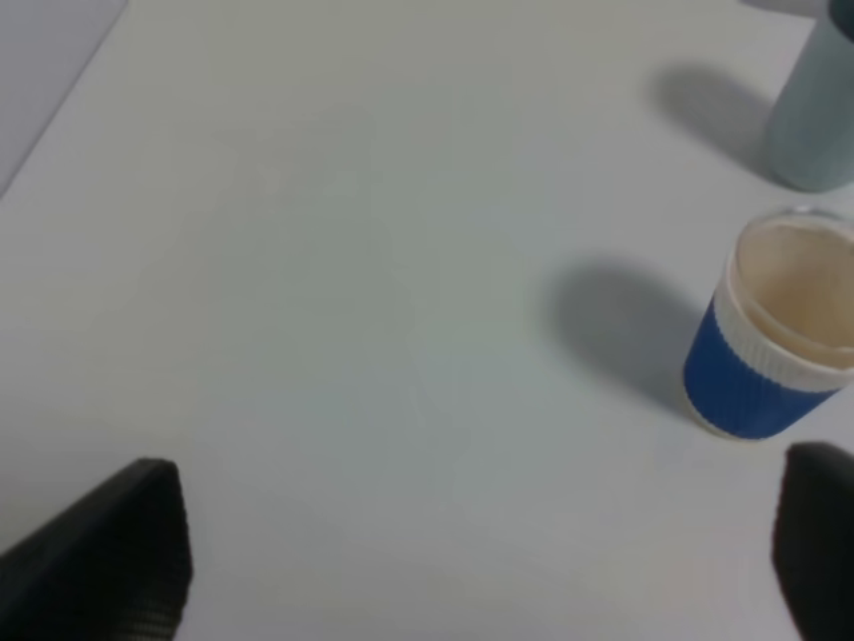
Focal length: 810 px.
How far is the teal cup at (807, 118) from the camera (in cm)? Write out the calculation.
True size ≈ 9.8 cm
Endpoints: (807, 39), (807, 191)
Size in pixels = 191 − 39 = 152 px
Distance = focal length × true size ÷ size in pixels = 810 × 9.8 ÷ 152 = 52.2 cm
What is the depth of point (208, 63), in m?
0.611
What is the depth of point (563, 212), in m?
0.526
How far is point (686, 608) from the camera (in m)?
0.384
